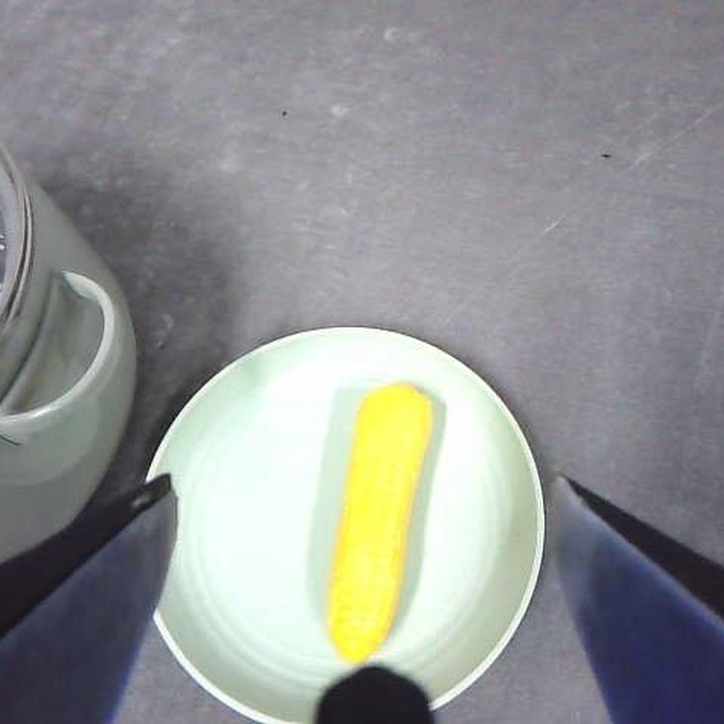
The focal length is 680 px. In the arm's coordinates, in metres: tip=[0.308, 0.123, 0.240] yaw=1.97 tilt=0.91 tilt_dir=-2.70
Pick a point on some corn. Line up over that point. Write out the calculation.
Corn: at (380, 521)
Where the gripper would land: (379, 644)
Gap right in the image ≈ 0.002 m
Gap up in the image ≈ 0.050 m
Image right, in the arm's axes = (cos(yaw), sin(yaw)) = (cos(1.97), sin(1.97)) = (-0.389, 0.921)
Image up, in the arm's axes = (-sin(yaw), cos(yaw)) = (-0.921, -0.389)
Move = gap right × image right + gap up × image up = 0.002 × (-0.389, 0.921) + 0.050 × (-0.921, -0.389) = (-0.047, -0.018) m
Goal = tip + move = (0.308, 0.123) + (-0.047, -0.018) = (0.261, 0.105) m
Length of the move = √((-0.047)² + (-0.018)²) = 0.050 m
Already lined up (within 0.02 m)? 0.050 ≥ 0.02, so no
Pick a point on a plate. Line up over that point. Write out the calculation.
Plate: at (248, 500)
Where the gripper would land: (379, 644)
Gap right in the image ≈ -0.070 m
Gap up in the image ≈ 0.074 m
Image right, in the arm's axes = (cos(yaw), sin(yaw)) = (cos(1.97), sin(1.97)) = (-0.389, 0.921)
Image up, in the arm's axes = (-sin(yaw), cos(yaw)) = (-0.921, -0.389)
Move = gap right × image right + gap up × image up = -0.070 × (-0.389, 0.921) + 0.074 × (-0.921, -0.389) = (-0.041, -0.093) m
Goal = tip + move = (0.308, 0.123) + (-0.041, -0.093) = (0.267, 0.030) m
Length of the move = √((-0.041)² + (-0.093)²) = 0.102 m
Already lined up (within 0.02 m)? 0.102 ≥ 0.02, so no
